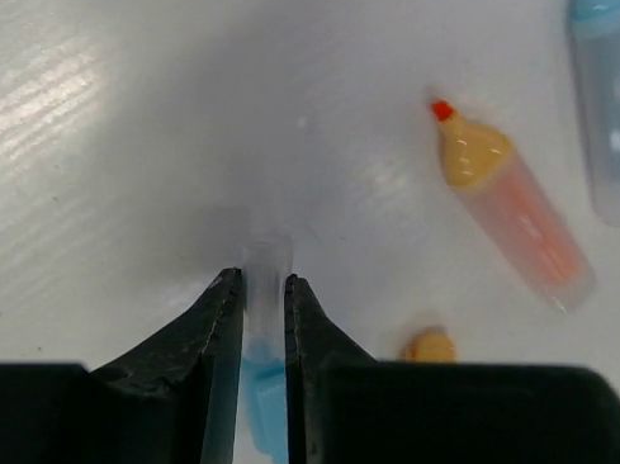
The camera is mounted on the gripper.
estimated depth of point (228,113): 144 mm
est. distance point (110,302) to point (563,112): 166 mm
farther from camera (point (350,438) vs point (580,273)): point (580,273)
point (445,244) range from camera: 183 mm
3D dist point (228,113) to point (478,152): 80 mm
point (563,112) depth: 177 mm
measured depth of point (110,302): 153 mm
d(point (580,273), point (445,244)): 66 mm
